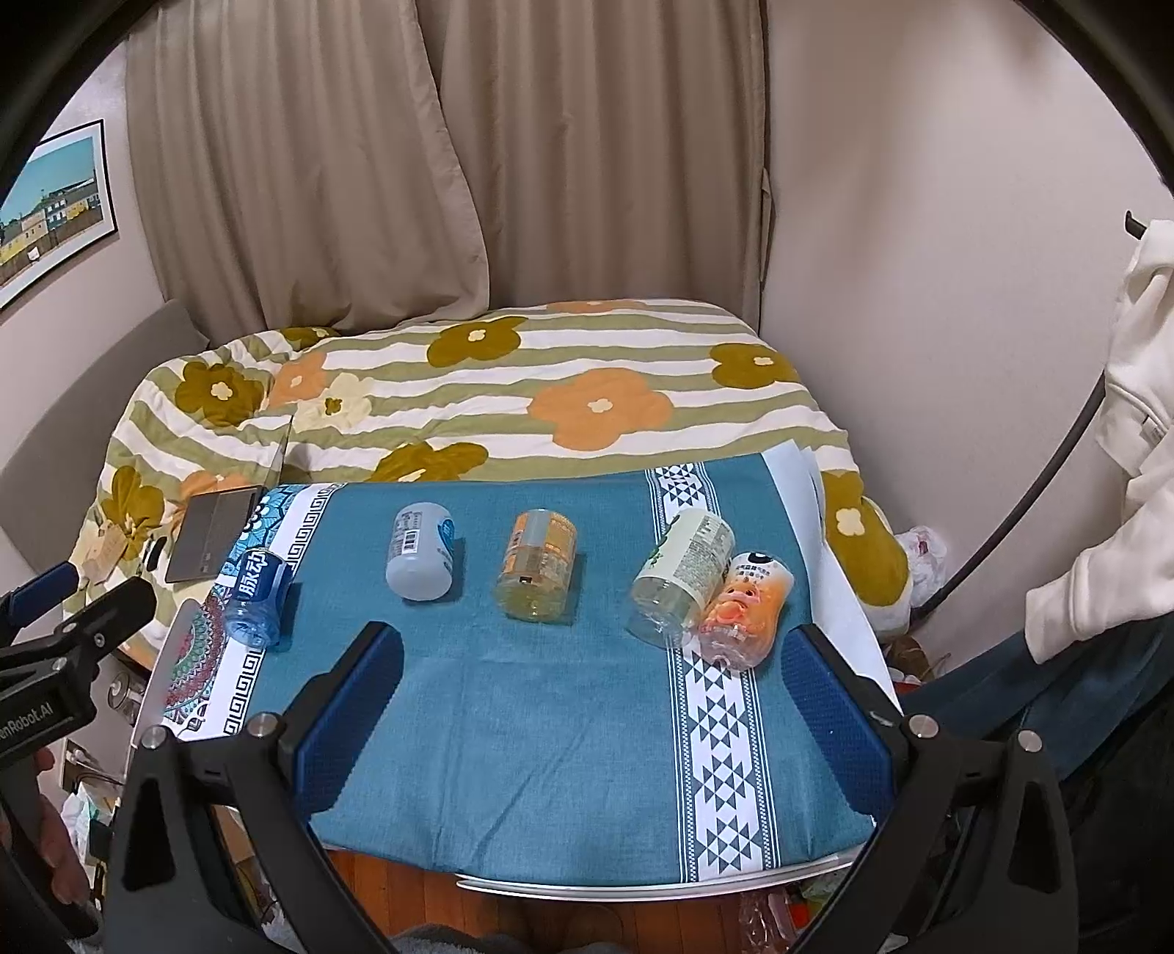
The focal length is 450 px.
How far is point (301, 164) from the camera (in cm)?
93.2
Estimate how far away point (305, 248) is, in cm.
115.4
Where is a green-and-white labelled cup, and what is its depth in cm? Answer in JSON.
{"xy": [683, 578], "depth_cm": 33.6}
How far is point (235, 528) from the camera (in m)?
0.746
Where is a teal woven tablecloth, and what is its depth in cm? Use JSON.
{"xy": [513, 705], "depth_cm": 33.0}
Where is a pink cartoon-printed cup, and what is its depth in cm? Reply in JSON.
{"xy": [742, 611], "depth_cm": 31.4}
